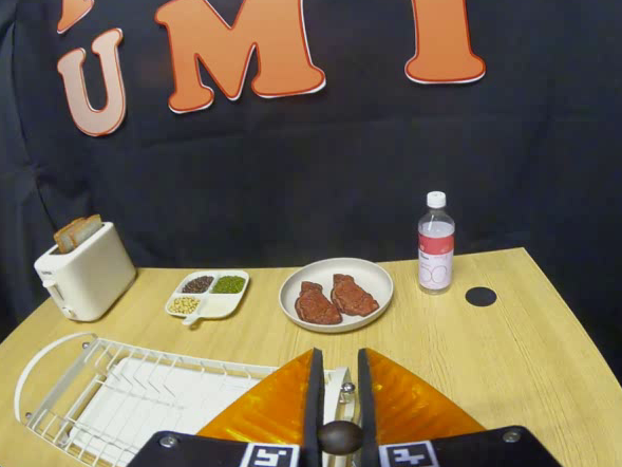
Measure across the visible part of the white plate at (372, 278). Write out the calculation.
Real size ~ 18.6 cm
Opposite edges: (280, 295), (391, 295)
Apparent size = 391 - 280 = 111 px
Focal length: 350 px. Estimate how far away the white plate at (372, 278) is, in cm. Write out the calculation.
Depth = focal length * real size / apparent size = 350 * 18.6 / 111 = 58.6 cm
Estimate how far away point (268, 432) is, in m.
0.074
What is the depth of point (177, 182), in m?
0.740
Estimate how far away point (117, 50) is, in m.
0.602
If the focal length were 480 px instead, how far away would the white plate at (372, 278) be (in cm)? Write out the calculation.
Depth = focal length * real size / apparent size = 480 * 18.6 / 111 = 80.4 cm
